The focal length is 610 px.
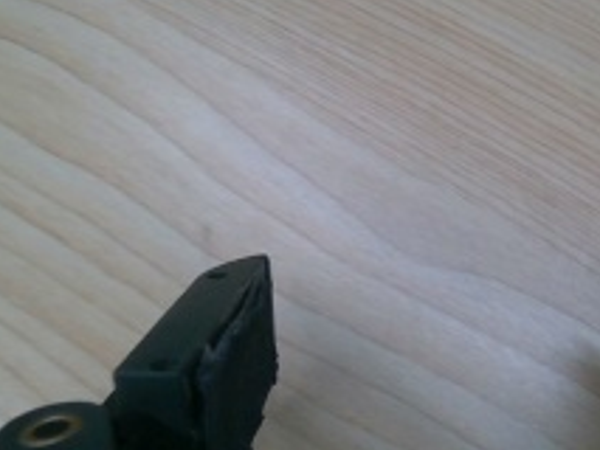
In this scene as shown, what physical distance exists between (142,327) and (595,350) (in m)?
0.086

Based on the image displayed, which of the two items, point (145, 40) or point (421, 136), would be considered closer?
point (421, 136)

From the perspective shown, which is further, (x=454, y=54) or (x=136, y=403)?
(x=454, y=54)

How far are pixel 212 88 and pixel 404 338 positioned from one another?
0.076 m

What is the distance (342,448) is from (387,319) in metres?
0.025

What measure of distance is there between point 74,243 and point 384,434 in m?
0.074

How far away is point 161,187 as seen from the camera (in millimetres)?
138

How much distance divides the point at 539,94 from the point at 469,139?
0.022 m

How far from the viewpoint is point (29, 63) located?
0.526ft

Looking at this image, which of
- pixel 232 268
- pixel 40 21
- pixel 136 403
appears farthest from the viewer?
pixel 40 21

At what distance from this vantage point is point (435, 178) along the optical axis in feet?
0.427

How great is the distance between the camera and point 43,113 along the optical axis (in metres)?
0.152

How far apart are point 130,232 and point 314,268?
0.039 meters

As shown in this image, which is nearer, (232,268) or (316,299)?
(232,268)

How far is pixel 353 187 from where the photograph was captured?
132mm

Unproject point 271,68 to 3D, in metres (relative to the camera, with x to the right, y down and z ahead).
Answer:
(-0.006, -0.037, 0.151)

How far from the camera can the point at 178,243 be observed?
0.130 metres

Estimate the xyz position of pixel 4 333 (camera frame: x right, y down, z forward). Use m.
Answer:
(-0.055, 0.021, 0.126)

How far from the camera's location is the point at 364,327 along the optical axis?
0.379 feet

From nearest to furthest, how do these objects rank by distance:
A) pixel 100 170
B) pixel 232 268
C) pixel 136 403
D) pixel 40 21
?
pixel 136 403
pixel 232 268
pixel 100 170
pixel 40 21

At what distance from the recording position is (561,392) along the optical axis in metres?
0.104

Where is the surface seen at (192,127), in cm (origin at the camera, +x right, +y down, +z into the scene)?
(-2.3, -2.2, 14.5)

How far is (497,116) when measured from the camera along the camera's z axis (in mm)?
136
